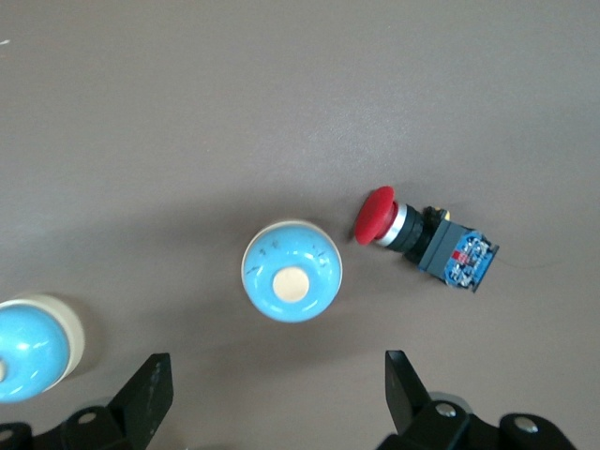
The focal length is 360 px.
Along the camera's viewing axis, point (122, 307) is 24.1 cm out.
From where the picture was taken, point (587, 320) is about 24.7 cm away.
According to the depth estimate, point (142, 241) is 23.6 cm from the camera.
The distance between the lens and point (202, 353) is 24.6 cm.
